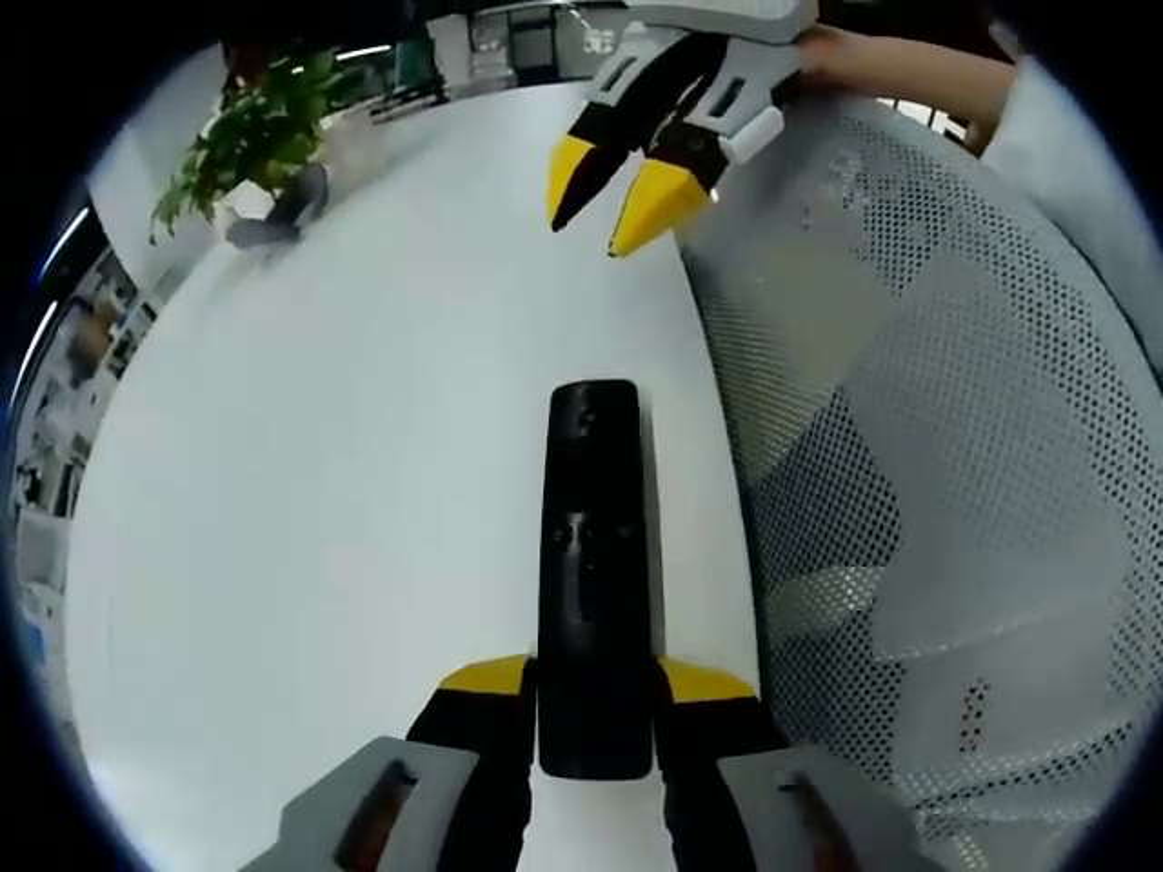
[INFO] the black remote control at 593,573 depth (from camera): 12 cm.
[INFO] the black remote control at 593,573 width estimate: 4 cm.
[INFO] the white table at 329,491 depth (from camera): 16 cm.
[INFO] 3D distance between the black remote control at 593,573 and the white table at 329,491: 14 cm.
